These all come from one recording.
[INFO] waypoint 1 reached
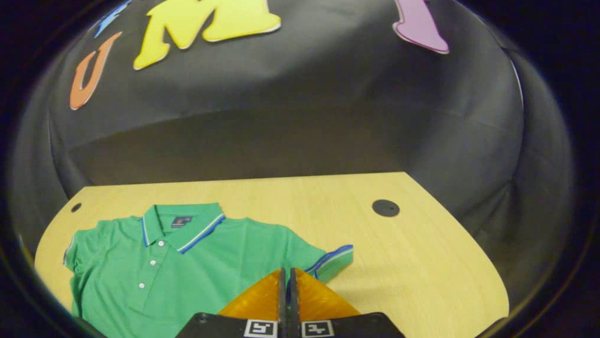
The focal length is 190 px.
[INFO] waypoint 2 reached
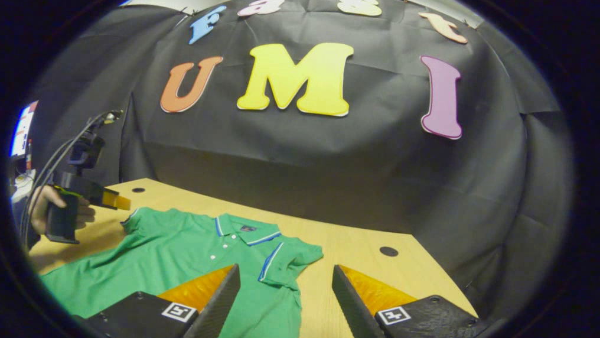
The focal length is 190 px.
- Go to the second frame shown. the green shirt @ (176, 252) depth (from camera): 0.27 m.
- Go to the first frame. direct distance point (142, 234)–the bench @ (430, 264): 0.47 m.
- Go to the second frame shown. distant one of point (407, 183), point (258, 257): Point (407, 183).
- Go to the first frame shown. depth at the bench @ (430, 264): 0.19 m.
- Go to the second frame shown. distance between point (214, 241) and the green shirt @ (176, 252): 0.09 m.
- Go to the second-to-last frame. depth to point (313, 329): 0.05 m.
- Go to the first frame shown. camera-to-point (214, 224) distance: 0.27 m.
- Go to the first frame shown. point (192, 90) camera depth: 0.29 m.
